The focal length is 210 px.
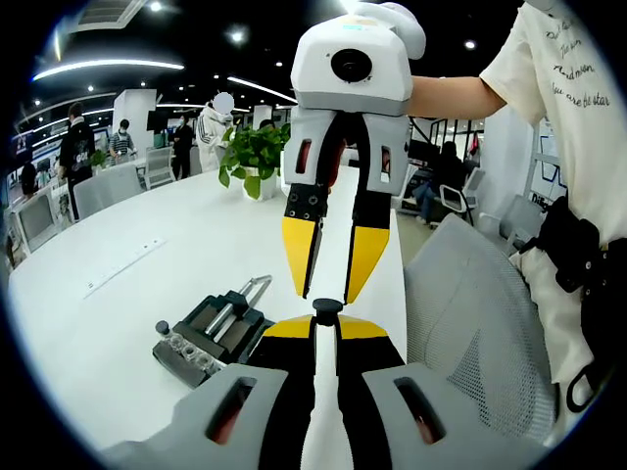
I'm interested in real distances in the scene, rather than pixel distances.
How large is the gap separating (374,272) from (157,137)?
4.169m

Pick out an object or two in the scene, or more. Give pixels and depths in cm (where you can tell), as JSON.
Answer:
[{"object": "grey mesh chair", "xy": [480, 304]}, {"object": "stopper", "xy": [327, 309], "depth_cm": 11.8}]

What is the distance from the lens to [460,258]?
28.6 cm

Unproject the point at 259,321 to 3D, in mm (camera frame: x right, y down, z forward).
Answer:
(-87, 132, 258)

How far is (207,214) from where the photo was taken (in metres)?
0.605

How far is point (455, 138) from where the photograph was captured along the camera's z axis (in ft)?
12.780

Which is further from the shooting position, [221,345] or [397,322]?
[397,322]

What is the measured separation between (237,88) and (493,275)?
6251mm

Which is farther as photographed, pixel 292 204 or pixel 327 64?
pixel 292 204

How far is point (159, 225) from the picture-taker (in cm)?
50.1

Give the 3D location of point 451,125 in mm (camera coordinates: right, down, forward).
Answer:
(3376, -2641, 4147)

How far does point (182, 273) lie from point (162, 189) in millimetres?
819

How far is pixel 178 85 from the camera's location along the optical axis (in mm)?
3450

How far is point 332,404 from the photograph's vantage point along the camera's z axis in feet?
0.555

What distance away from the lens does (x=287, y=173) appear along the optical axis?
0.131 metres

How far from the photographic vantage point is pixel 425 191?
8.394 feet

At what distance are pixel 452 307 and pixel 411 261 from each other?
186mm

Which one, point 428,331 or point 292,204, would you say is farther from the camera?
point 428,331
